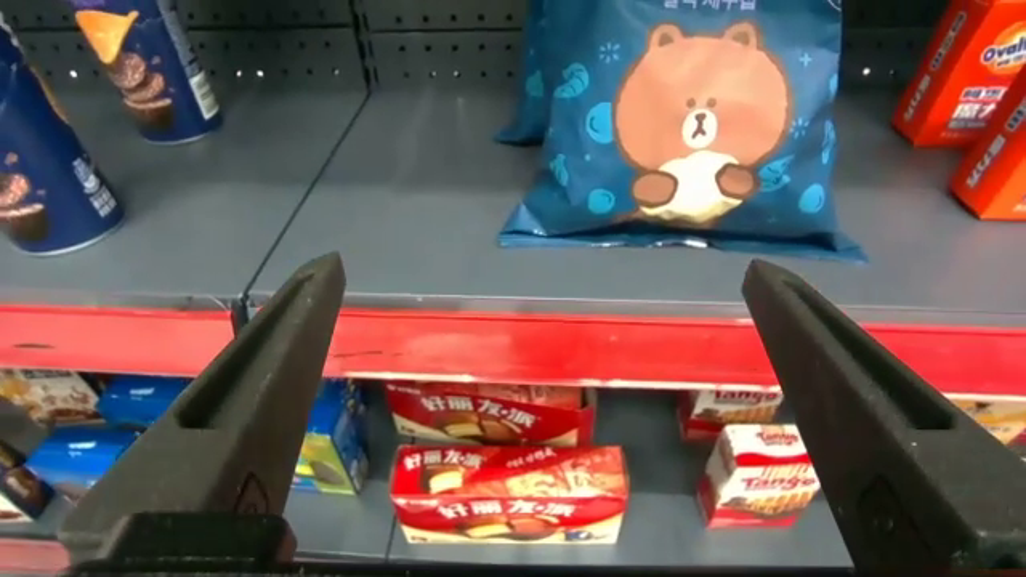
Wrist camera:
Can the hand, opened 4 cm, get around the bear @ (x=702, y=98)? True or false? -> False
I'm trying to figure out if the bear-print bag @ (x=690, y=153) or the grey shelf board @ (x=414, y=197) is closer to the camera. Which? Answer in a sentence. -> It looks like the bear-print bag is nearer.
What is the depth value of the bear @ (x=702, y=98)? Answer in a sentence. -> The camera is 25.6 cm from the bear @ (x=702, y=98).
